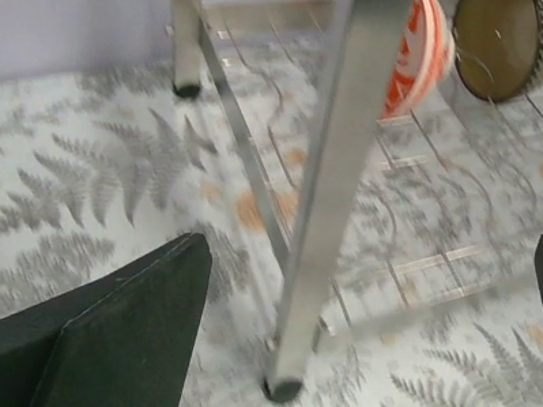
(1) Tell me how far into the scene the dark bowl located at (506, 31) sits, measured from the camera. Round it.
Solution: 43 cm
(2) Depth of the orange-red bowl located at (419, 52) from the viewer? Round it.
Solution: 38 cm
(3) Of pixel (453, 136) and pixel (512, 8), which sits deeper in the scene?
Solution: pixel (453, 136)
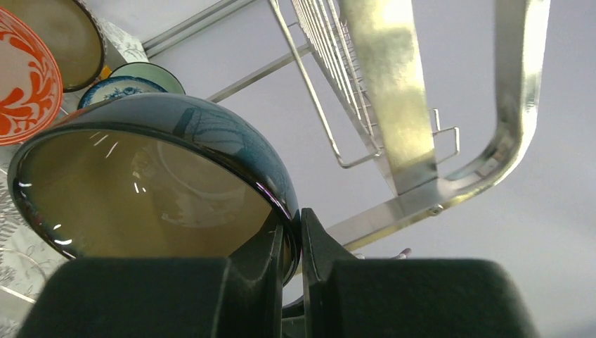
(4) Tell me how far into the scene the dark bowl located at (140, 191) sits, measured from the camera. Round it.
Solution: 17 cm
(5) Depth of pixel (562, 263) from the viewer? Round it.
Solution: 65 cm
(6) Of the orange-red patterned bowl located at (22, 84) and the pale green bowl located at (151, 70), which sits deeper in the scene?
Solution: the pale green bowl
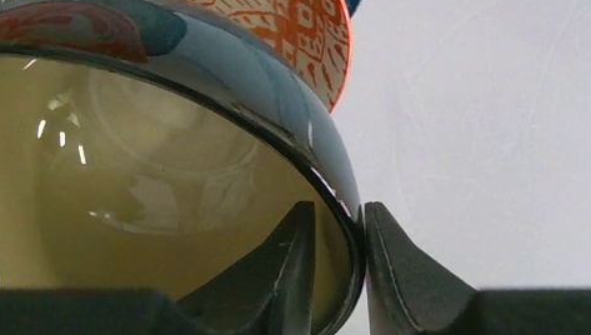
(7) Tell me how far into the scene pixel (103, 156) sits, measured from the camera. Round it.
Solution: 17 cm
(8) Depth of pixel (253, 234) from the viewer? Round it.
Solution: 17 cm
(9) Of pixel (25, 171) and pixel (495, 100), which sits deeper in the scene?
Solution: pixel (495, 100)
